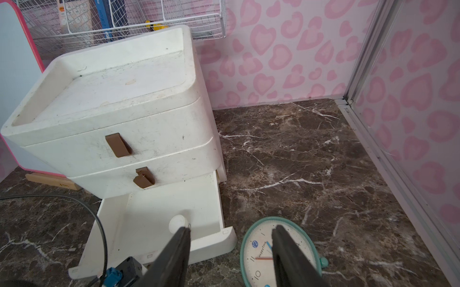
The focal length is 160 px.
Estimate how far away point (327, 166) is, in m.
0.385
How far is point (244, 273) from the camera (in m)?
0.250
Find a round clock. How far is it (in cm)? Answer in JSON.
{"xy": [256, 256], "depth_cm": 26.8}
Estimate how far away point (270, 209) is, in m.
0.343
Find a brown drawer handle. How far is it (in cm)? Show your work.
Position in the image: (118, 146)
Opposite edges: (112, 134), (125, 155)
Apparent size = √((125 - 112)² + (155 - 134)²) = 25 px
Actual size ≈ 3.4 cm
Distance from the camera = focal length · actual size / apparent size = 160 · 3.4 / 25 = 21.8 cm
